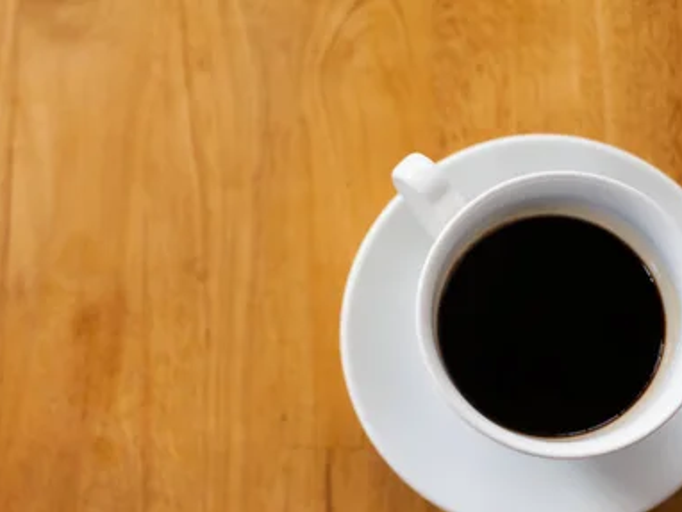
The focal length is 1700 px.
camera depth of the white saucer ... 589 millimetres
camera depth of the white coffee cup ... 561 millimetres
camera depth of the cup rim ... 557 millimetres
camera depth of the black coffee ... 578 millimetres
